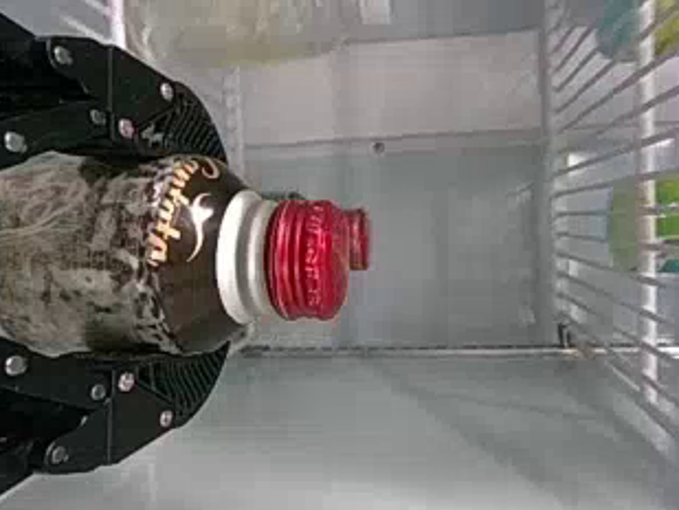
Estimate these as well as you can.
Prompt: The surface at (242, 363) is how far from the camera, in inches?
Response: I'd estimate 16.3 inches.

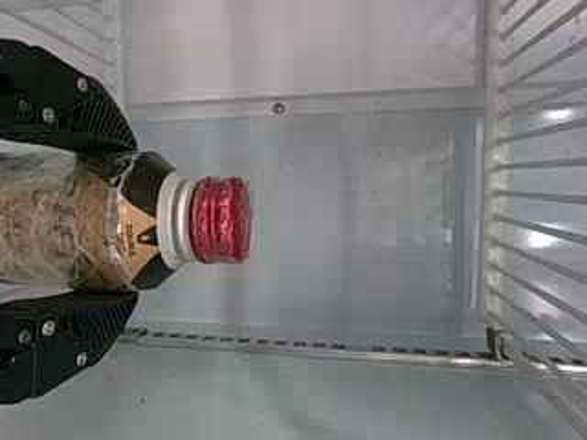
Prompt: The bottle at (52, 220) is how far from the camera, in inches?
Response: I'd estimate 6.3 inches.

